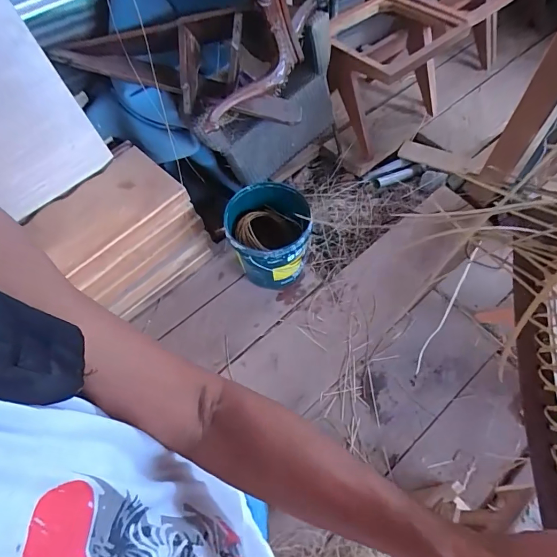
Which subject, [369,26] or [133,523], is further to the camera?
[369,26]

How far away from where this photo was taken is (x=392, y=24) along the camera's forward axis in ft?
6.590

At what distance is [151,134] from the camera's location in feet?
5.245

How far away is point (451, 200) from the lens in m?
1.730

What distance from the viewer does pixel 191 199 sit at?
156.0 cm

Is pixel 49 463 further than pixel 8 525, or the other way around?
pixel 49 463

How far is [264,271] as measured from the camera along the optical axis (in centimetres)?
149.0

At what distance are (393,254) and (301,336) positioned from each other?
0.522 metres

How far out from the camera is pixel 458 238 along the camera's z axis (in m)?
1.541

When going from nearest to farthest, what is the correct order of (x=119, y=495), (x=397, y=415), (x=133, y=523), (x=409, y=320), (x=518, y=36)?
(x=119, y=495), (x=133, y=523), (x=397, y=415), (x=409, y=320), (x=518, y=36)

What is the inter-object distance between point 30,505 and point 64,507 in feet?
0.071

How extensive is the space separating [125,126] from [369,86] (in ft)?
4.395

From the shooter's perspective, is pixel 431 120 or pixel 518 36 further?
pixel 518 36

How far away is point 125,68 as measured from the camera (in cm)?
138.9

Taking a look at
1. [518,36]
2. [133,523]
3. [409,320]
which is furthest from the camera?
[518,36]

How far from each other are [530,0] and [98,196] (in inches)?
94.48

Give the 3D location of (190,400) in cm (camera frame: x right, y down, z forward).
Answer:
(-7.2, 9.9, 32.8)

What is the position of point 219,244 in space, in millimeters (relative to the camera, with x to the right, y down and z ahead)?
(-255, -149, 1750)

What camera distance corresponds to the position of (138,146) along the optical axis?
1668mm

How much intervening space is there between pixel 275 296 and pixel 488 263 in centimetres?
78.0

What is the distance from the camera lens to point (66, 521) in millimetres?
213

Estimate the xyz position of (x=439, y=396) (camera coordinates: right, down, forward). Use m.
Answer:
(0.527, 0.387, 1.330)

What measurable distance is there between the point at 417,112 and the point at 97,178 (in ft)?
5.023
